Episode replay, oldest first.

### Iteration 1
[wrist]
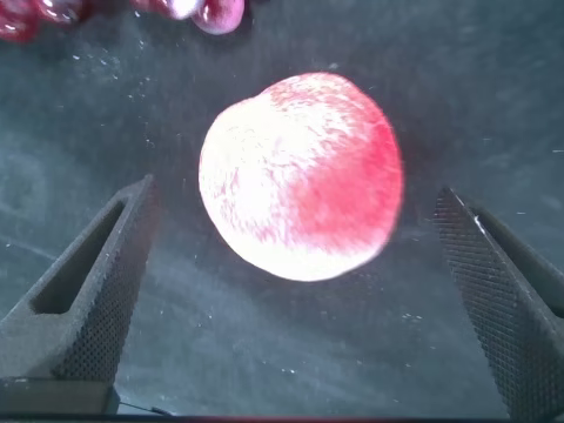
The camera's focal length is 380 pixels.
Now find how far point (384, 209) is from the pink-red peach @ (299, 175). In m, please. 0.029
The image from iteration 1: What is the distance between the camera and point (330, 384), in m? 0.255

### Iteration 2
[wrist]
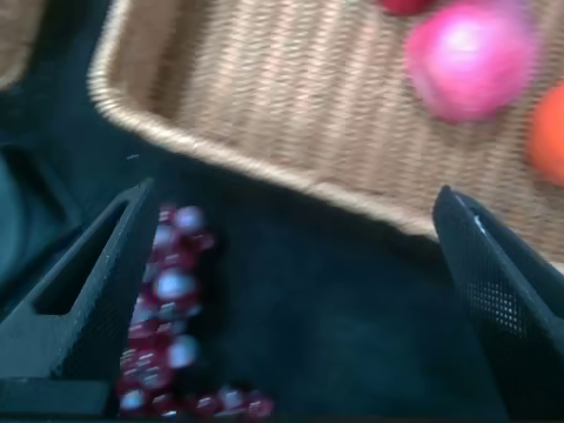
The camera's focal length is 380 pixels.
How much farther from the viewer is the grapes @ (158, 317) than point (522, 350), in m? 0.133
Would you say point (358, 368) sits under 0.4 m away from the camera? Yes

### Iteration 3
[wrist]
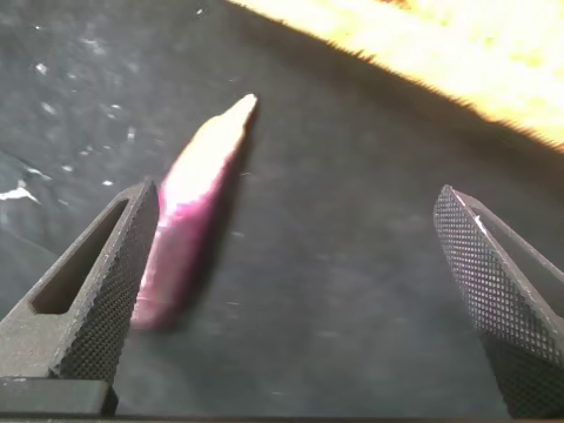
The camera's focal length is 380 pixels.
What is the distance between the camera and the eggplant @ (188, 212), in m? 0.243
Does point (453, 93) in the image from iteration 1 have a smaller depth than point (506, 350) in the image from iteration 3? No
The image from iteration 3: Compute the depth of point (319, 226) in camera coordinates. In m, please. 0.262
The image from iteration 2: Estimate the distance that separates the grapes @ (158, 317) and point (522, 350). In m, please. 0.185
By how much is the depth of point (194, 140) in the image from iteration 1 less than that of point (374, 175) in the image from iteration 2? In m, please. 0.111
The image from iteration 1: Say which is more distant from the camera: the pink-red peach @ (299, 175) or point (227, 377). point (227, 377)
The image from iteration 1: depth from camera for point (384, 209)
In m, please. 0.112
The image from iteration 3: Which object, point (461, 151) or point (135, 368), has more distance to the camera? point (135, 368)
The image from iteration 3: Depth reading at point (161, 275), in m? 0.244
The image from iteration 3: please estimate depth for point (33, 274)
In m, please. 0.294
